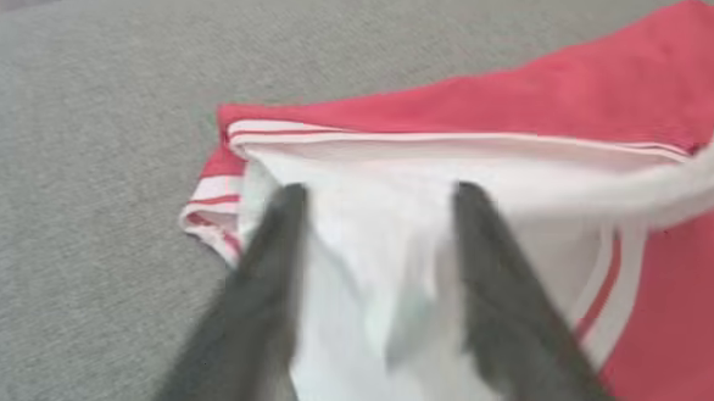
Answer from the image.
Query: The spot at pixel (241, 26) and the spot at pixel (101, 369): which one is nearer to the camera?
Result: spot at pixel (101, 369)
Query: How far from the camera would you say the spot at pixel (94, 243) is (centimeters)? No need to be exact. Number only.
Result: 20
Query: Give me the depth of the spot at pixel (135, 322). [centimeters] No need to be exact. Number only.
Result: 18
Query: Which is farther from the spot the photo was taken from, the spot at pixel (553, 365) or the spot at pixel (709, 373)?
Result: spot at pixel (709, 373)
Query: how far apart the spot at pixel (241, 26) and the spot at pixel (709, 373)
[centimeters] No need to be exact. Number only.
Result: 23
Query: If I'm looking through this camera, how far away is the spot at pixel (375, 45) (centimeters)? No need to be exact. Number only.
Result: 28
